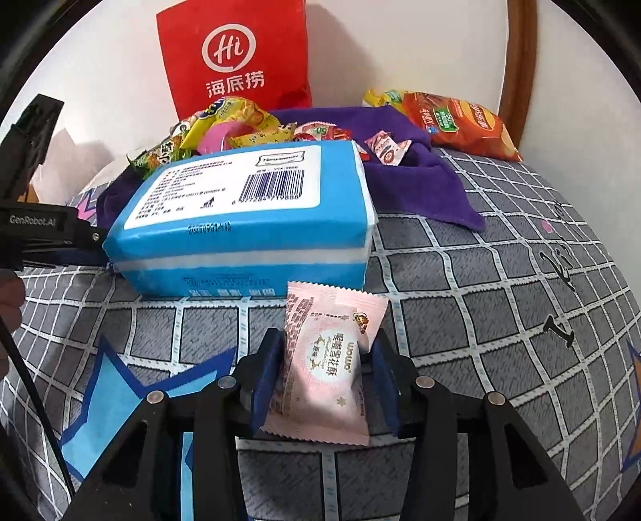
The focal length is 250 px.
How far off is the spot at 195,350 from whoever took this picture? -> About 11.9 centimetres.
Give the depth of the spot at 329,318 relative to the camera. -> It's roughly 10.8 centimetres from the lens.
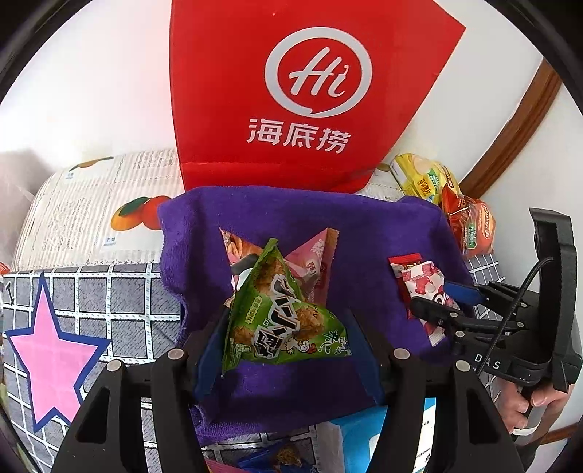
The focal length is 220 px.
How far off is the spot at 155,315 from whoever took this picture? -> About 16.4 centimetres.
Give the depth of the spot at 218,340 relative to the camera. -> It's roughly 8.9 centimetres from the lens.
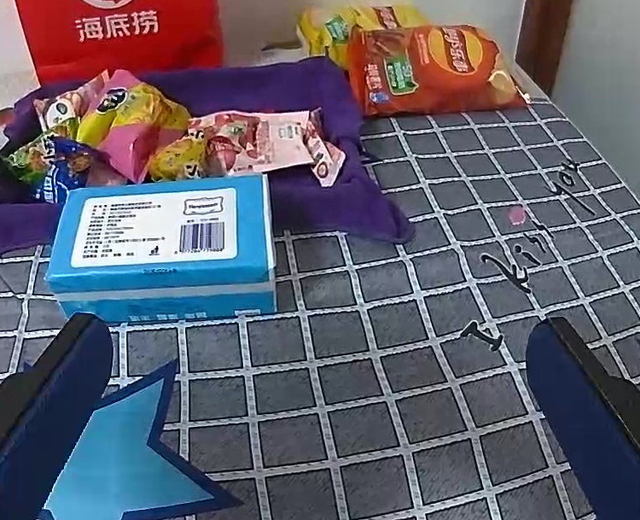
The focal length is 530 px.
How far off is the spot at 526,388 from whoever took this picture? -> About 32.4 centimetres.
Give the depth of the spot at 456,297 relative to the camera. -> It's roughly 38.0 centimetres from the lens.
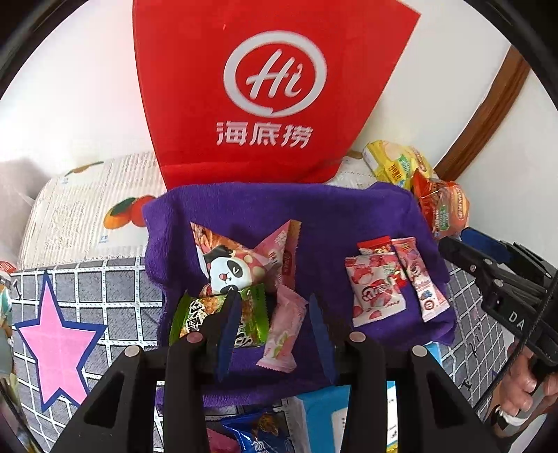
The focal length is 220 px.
How far off is the spot at 115,242 from whoever took this picture? -> About 20.0 centimetres.
Give the depth of the spot at 131,199 relative to the camera. -> It's roughly 23.1 centimetres from the lens.
